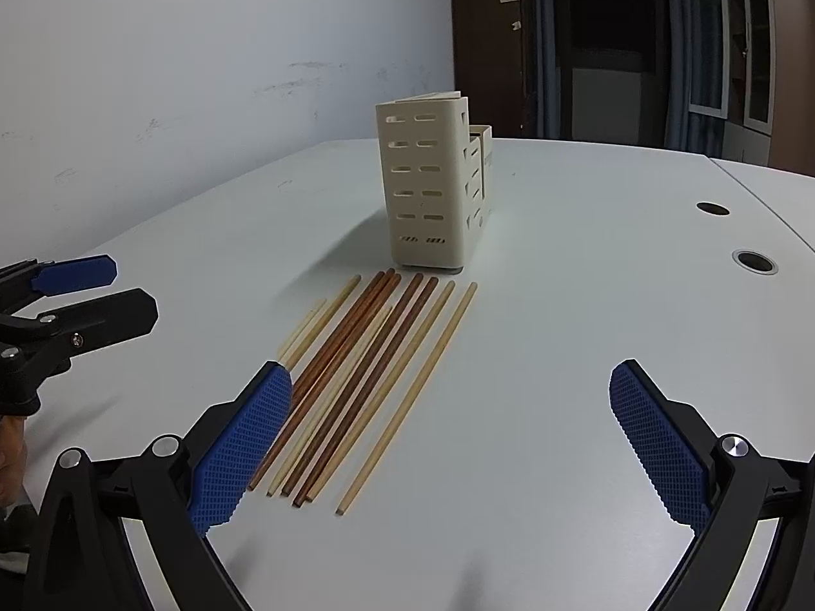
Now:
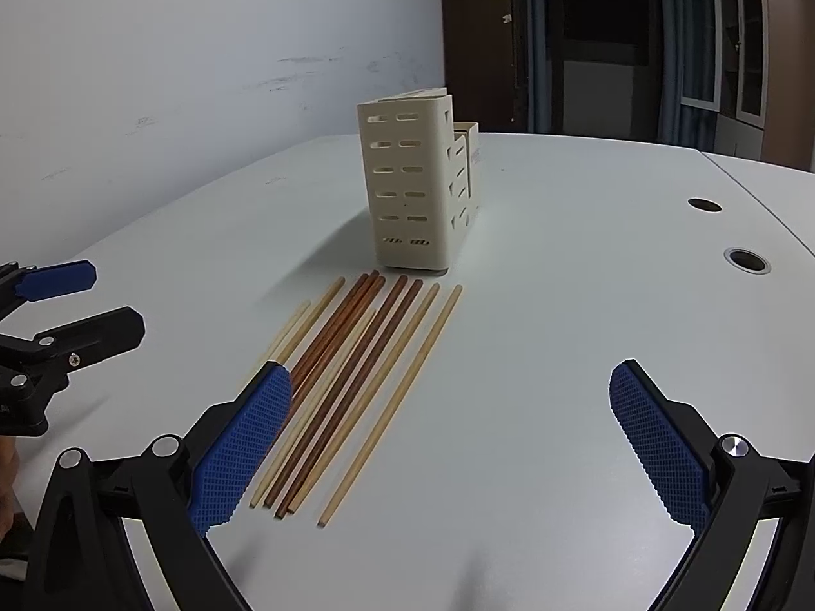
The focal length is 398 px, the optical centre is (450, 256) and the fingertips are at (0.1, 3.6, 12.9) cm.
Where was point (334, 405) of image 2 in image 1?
[351, 398]
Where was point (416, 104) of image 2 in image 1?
[434, 105]
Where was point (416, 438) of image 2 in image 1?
[433, 430]
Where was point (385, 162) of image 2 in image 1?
[403, 161]
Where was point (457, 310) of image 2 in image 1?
[472, 308]
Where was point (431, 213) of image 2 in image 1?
[447, 211]
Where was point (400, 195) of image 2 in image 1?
[417, 194]
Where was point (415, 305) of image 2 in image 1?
[431, 303]
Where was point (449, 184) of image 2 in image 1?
[465, 184]
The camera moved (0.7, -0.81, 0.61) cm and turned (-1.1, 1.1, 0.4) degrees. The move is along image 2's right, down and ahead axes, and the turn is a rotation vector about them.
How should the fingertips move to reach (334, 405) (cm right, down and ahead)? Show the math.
Same point in image 1: (351, 398)
Lens distortion: too large to triangulate
Depth by eye ≈ 24.2 cm
Right of the camera ≈ -7.7 cm
Down from the camera ≈ 9.8 cm
From the fingertips = (right, down, depth) - fingertips = (-7.7, 9.8, 24.2) - (0.1, 3.6, 12.9) = (-7.8, 6.2, 11.3) cm
Is that point where the fingertips would close? no
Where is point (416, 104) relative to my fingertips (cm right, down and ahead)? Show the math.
Same point in image 1: (434, 105)
Lens distortion: small
Without the rotation = (434, 105) rotated by (1.1, -1.1, -0.4) degrees = (425, 96)
Disparity in x = 425 - 416 = 9 px, too small to triangulate
Depth by eye ≈ 32.5 cm
Right of the camera ≈ -2.9 cm
Down from the camera ≈ -13.2 cm
From the fingertips = (right, down, depth) - fingertips = (-2.9, -13.2, 32.5) - (0.1, 3.6, 12.9) = (-3.0, -16.8, 19.6) cm
Is that point where the fingertips would close? no
